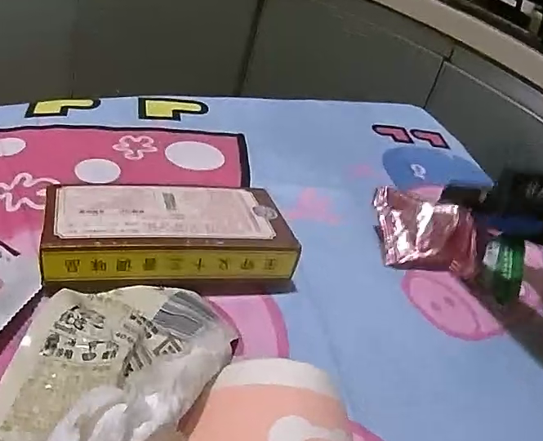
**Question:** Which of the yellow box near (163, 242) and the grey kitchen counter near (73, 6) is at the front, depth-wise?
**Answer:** yellow box

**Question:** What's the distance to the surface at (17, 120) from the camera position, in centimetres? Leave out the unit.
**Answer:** 34.0

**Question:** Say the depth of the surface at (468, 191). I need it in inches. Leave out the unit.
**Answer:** 12.3

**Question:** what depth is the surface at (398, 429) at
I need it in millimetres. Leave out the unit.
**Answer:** 210

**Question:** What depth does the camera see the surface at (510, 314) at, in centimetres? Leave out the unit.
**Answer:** 30.2

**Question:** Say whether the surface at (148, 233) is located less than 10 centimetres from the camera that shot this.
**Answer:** No.

